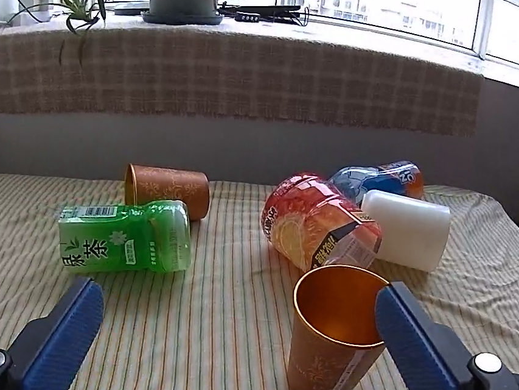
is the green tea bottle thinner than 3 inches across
Yes.
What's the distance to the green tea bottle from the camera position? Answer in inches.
About 12 inches.
